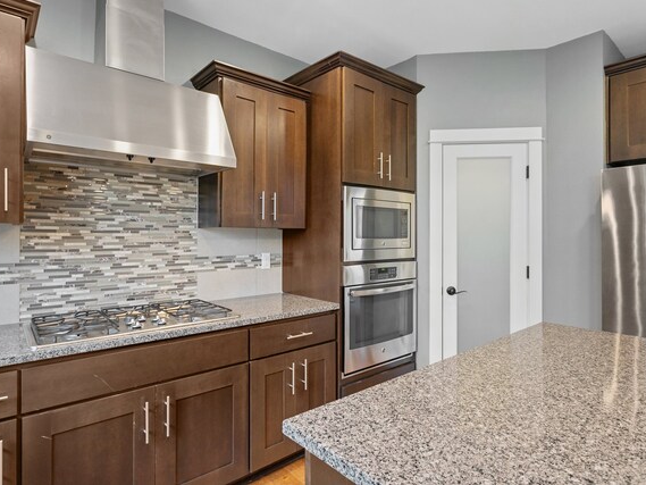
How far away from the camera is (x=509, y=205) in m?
3.04

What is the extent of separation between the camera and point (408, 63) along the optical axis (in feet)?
10.6

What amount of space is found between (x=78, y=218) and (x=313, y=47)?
2.04 m

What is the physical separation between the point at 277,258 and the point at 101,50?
167cm

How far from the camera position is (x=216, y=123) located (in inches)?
84.4

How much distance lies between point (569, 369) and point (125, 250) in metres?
2.18

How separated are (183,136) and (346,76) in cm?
115

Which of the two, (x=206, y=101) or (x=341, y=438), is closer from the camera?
(x=341, y=438)

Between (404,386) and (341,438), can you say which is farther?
(404,386)

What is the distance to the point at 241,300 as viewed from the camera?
2.62 metres

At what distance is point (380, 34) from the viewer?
2822 mm

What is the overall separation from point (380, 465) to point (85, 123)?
179 centimetres

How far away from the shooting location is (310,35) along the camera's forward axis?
2.78 metres

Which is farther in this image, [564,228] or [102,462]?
[564,228]

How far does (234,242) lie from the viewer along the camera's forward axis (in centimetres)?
270

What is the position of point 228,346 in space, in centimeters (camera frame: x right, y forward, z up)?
(-48, 195, -53)

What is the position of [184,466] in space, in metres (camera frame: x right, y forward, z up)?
(-0.65, 1.82, -1.05)

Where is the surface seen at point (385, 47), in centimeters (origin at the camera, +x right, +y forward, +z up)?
(48, 302, 150)

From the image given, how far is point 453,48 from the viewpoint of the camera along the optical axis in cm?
304

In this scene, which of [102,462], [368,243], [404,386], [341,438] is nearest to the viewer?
[341,438]

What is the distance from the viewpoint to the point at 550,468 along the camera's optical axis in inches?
28.2

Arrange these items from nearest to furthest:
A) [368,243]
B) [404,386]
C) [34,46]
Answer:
[404,386] → [34,46] → [368,243]

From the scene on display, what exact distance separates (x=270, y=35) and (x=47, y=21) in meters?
1.35
